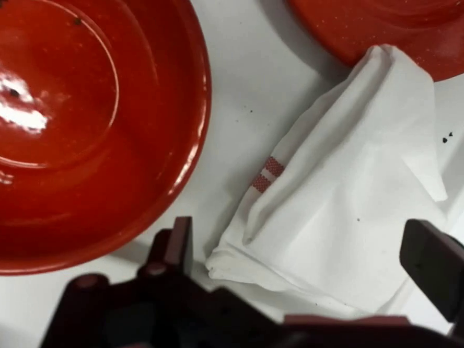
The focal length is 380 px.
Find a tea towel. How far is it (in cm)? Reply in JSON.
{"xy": [348, 209], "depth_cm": 24.0}
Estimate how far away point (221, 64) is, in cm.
23.8
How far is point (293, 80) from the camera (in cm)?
25.5
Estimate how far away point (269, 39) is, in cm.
24.2
